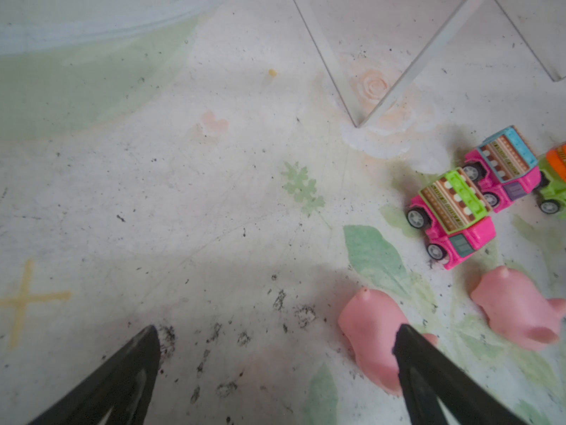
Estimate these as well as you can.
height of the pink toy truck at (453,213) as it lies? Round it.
0.03m
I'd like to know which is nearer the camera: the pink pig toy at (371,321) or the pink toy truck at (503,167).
the pink pig toy
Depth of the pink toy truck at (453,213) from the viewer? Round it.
0.13m
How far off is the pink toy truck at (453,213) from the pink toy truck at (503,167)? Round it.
0.07m
